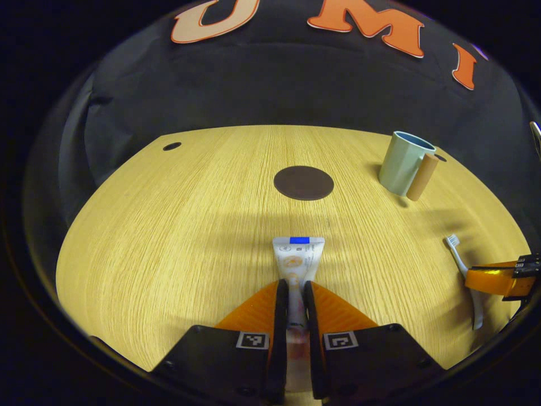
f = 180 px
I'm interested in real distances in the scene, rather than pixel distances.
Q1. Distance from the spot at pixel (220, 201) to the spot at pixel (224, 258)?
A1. 0.109 meters

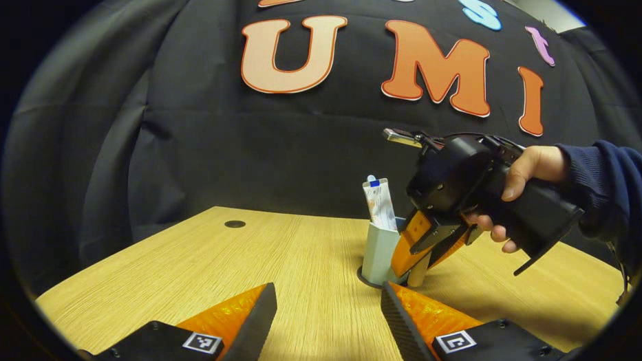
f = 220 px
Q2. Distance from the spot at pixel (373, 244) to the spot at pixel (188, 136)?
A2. 0.691 meters

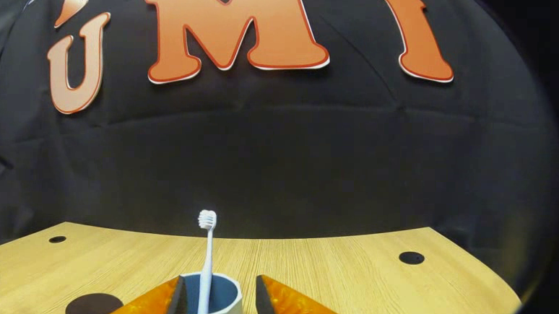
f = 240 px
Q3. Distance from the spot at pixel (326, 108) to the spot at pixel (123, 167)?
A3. 0.468 meters

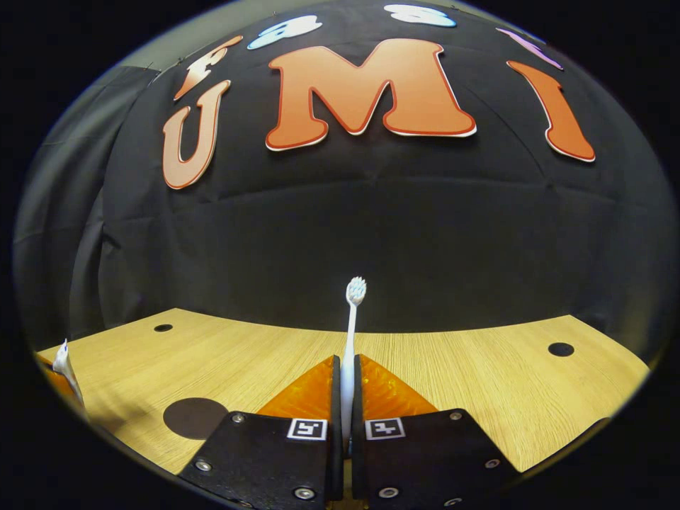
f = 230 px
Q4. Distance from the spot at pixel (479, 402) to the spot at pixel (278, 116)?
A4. 0.581 meters

